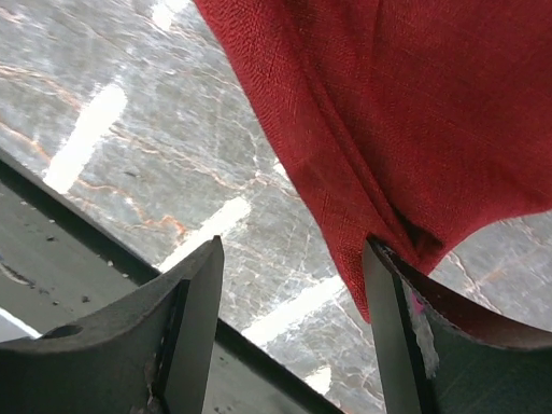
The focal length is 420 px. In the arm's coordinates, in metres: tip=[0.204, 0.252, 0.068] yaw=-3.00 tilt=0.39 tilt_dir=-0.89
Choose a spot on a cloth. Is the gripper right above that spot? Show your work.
Cloth: pixel (442, 82)
Going straight down, the gripper lands at: (309, 200)
Offset right in the picture ≈ 0.047 m
Offset up in the picture ≈ 0.048 m
Picture right, in the arm's axes = (cos(yaw), sin(yaw)) = (cos(-3.00), sin(-3.00)) = (-0.990, -0.141)
Picture up, in the arm's axes = (-sin(yaw), cos(yaw)) = (0.141, -0.990)
Move = offset right × picture right + offset up × picture up = 0.047 × (-0.990, -0.141) + 0.048 × (0.141, -0.990) = (-0.040, -0.054) m
Target = tip + move = (0.204, 0.252) + (-0.040, -0.054) = (0.164, 0.198) m
Length of the move = √((-0.040)² + (-0.054)²) = 0.067 m
Lined up (within 0.02 m)? 0.067 ≥ 0.02, so no
